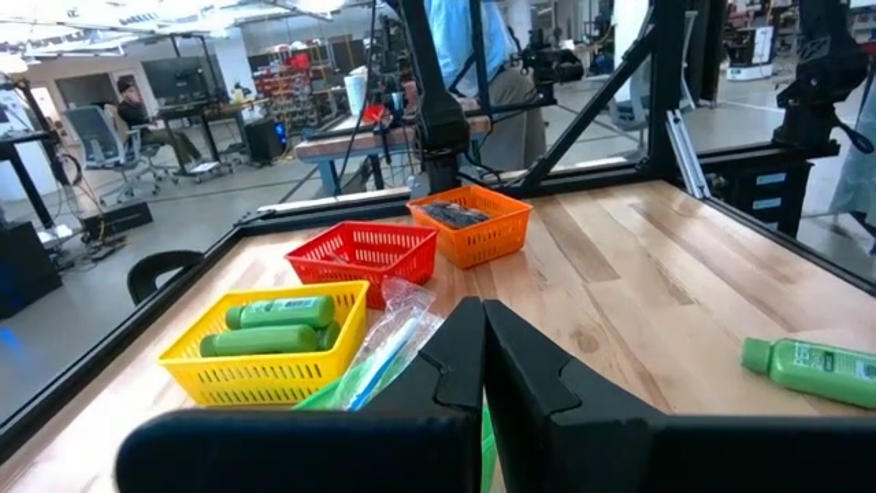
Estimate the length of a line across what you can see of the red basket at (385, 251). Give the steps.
Real size ~ 16.6 cm
Edge pixels: (286, 258), (432, 269)
Apparent size = sqrt((432 - 286)**2 + (269 - 258)**2) = 146 px
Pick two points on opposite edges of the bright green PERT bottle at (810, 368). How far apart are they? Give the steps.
Real size ~ 3.2 cm
Edge pixels: (806, 391), (815, 344)
Apparent size = sqrt((815 - 806)**2 + (391 - 344)**2) = 48 px
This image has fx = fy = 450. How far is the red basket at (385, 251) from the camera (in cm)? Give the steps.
Depth = focal length * real size / apparent size = 450 * 16.6 / 146 = 51.2 cm
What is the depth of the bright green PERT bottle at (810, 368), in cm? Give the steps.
Depth = focal length * real size / apparent size = 450 * 3.2 / 48 = 30.0 cm
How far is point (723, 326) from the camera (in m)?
0.37
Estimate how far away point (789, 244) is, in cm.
47.0
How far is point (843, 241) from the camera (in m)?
2.05
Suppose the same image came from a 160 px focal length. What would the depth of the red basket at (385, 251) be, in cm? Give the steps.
Depth = focal length * real size / apparent size = 160 * 16.6 / 146 = 18.2 cm
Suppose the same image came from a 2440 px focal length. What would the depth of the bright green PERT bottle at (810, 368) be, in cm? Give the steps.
Depth = focal length * real size / apparent size = 2440 * 3.2 / 48 = 162.7 cm
